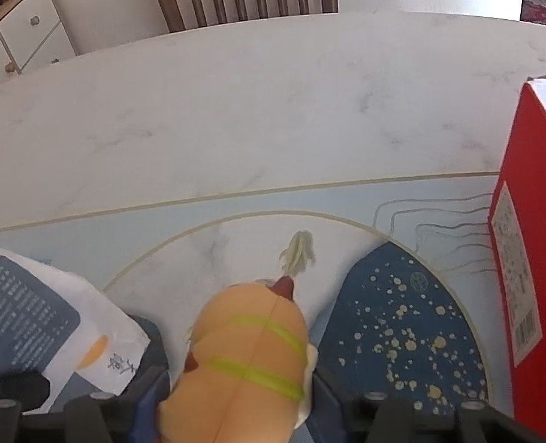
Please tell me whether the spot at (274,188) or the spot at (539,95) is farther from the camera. the spot at (274,188)
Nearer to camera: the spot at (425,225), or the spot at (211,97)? the spot at (425,225)
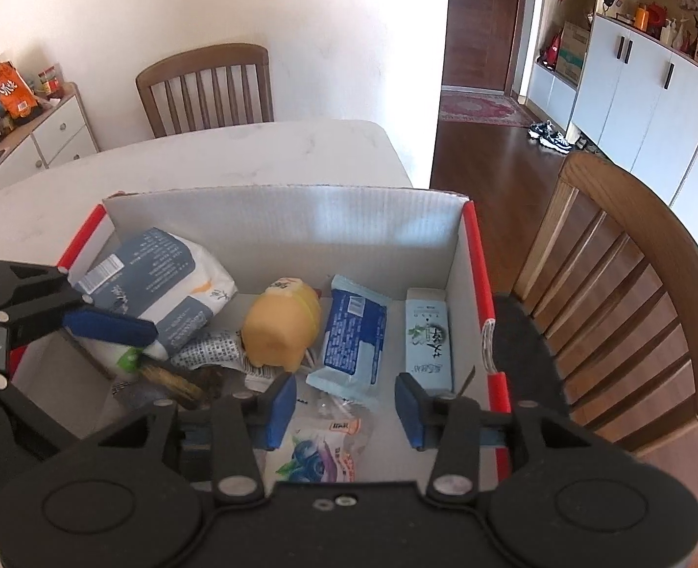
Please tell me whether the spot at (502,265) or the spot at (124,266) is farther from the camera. the spot at (502,265)
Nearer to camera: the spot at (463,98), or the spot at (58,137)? the spot at (58,137)
